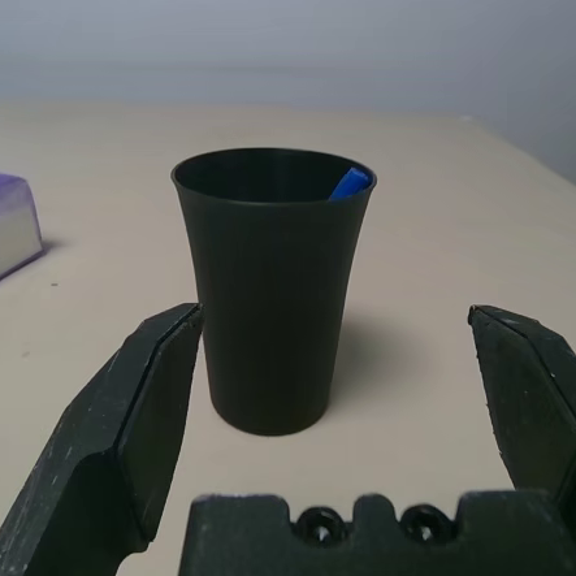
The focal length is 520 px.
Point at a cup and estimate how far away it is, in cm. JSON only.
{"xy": [272, 286], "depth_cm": 19.8}
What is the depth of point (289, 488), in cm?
20.7
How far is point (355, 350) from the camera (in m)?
0.298
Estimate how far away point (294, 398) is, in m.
0.229
